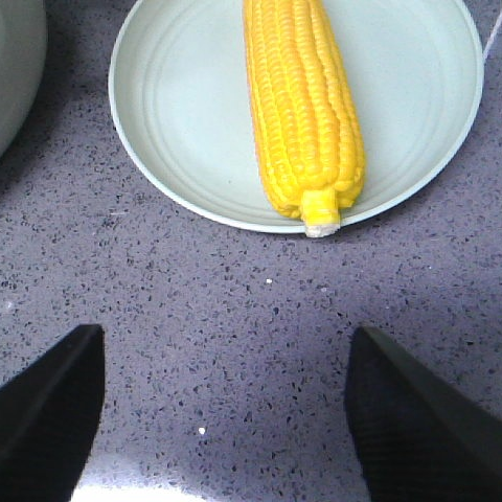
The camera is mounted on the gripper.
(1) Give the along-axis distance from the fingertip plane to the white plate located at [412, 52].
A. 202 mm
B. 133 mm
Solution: A
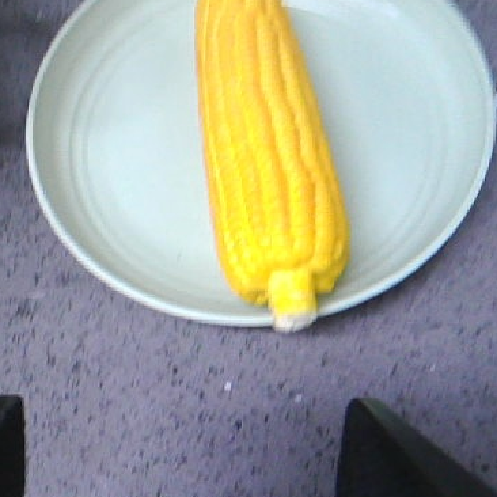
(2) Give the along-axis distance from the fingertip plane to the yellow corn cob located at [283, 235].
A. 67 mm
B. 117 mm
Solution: B
